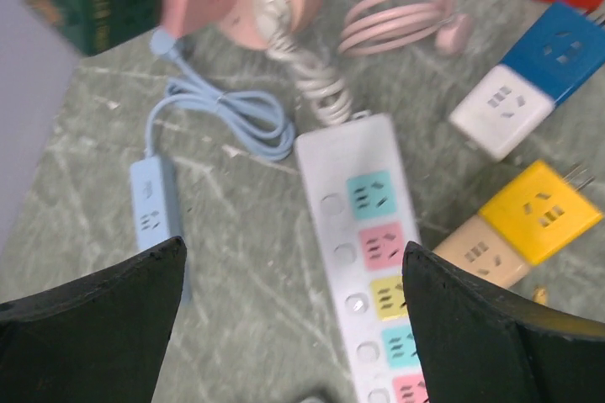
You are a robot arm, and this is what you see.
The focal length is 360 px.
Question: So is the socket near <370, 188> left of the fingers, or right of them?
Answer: Right.

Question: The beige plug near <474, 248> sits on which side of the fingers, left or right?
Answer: Right.

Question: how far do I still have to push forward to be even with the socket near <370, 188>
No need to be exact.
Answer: Approx. 9 cm.

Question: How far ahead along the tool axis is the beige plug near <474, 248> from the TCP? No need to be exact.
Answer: Approx. 7 cm.

